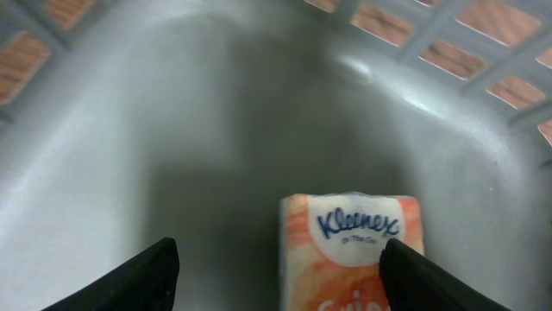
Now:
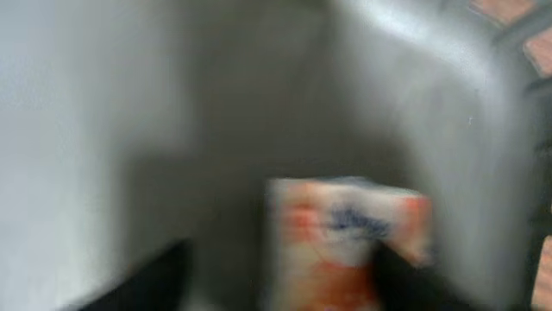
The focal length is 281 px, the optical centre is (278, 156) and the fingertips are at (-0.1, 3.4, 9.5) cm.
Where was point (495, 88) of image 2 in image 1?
[513, 161]
